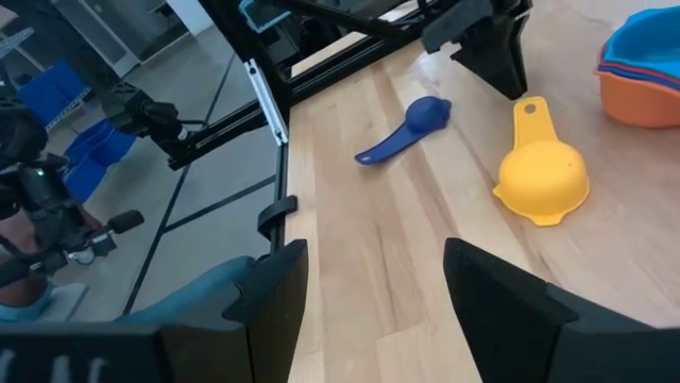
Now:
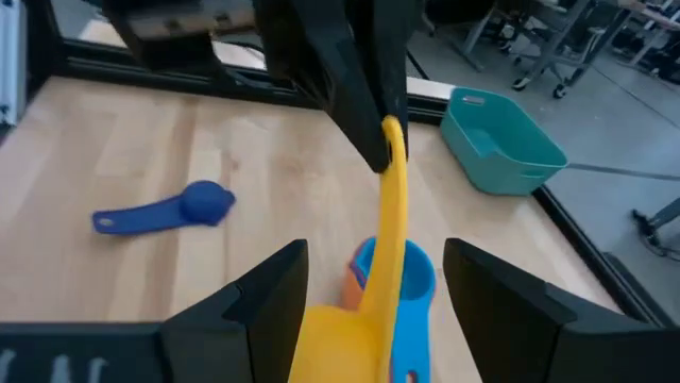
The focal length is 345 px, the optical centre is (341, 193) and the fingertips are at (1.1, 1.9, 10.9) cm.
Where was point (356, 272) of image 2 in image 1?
[610, 68]
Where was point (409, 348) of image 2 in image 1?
out of view
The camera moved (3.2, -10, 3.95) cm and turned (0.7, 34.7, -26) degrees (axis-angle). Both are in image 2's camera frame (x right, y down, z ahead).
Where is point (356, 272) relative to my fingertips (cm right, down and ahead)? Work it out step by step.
In image 1: (610, 68)
Lens distortion: small
With the camera's turn undone = (610, 68) rotated by (-0.7, -34.7, 26) degrees = (384, 160)
Disparity in y = 160 − 272 = -112 px
Pixels from centre = 160 − 193 = -33 px
Depth = (focal length × move down − pixels from centre × move ahead) ÷ disparity = (345 × (-10) − (-33) × 3.95) ÷ (-112) = (-3450 − (-130.35)) ÷ (-112) = -3319.65 ÷ (-112) = 29.6 cm
Right of the camera = (x − centre x) × depth ÷ focal length = (356 − 341) × 29.6 ÷ 345 = 1.3 cm
Down from the camera = (y − centre y) × depth ÷ focal length = (272 − 193) × 29.6 ÷ 345 = 6.8 cm
Offset = (right, down, depth) − fingertips = (1.3, 6.8, 29.6) − (1.1, 1.9, 10.9) = (0.2, 4.9, 18.7) cm
Between the fingers? no
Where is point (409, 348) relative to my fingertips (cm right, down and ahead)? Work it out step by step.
In image 1: out of view, so can't triangulate
Estimated depth ≈ 26.5 cm
Right of the camera = (x − centre x) × depth ÷ focal length = (409 − 341) × 26.5 ÷ 345 = 5.2 cm
Down from the camera = (y − centre y) × depth ÷ focal length = (348 − 193) × 26.5 ÷ 345 = 11.9 cm
Offset = (right, down, depth) − fingertips = (5.2, 11.9, 26.5) − (1.1, 1.9, 10.9) = (4.1, 10.0, 15.6) cm
Between the fingers? no
